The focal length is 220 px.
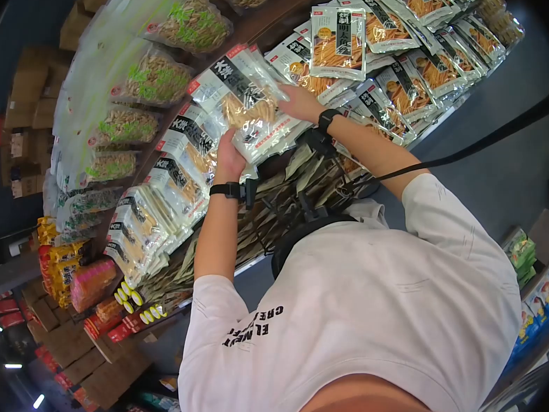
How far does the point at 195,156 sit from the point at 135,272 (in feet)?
2.531

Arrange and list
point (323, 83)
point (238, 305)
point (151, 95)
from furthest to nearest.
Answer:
point (323, 83)
point (151, 95)
point (238, 305)

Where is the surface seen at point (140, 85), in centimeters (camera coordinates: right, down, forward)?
(-31.5, -29.1, 37.8)

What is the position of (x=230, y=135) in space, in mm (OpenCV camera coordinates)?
(-103, -168, 483)

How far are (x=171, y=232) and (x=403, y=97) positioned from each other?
93.1 cm

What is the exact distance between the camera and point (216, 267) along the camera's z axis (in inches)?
14.78

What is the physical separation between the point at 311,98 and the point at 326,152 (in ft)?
0.453

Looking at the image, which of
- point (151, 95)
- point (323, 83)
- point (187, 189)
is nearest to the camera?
point (151, 95)

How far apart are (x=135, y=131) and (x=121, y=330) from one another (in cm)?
176.9

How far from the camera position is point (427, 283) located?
0.165 meters

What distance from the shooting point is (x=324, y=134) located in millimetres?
405

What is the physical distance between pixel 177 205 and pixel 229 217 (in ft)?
1.412

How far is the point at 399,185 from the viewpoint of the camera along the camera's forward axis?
31.6cm

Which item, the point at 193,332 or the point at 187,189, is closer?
the point at 193,332

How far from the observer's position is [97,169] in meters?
0.479

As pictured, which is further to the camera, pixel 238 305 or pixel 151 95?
pixel 151 95

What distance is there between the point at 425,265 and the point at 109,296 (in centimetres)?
182.3

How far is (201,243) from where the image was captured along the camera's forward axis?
39.7 cm

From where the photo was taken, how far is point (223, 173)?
1.504 feet

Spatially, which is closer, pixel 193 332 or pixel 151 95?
pixel 193 332

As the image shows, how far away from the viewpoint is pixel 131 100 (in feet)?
1.341

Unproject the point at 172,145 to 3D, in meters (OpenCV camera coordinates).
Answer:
(-0.329, -0.198, 0.623)

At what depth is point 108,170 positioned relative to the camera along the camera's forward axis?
517 millimetres
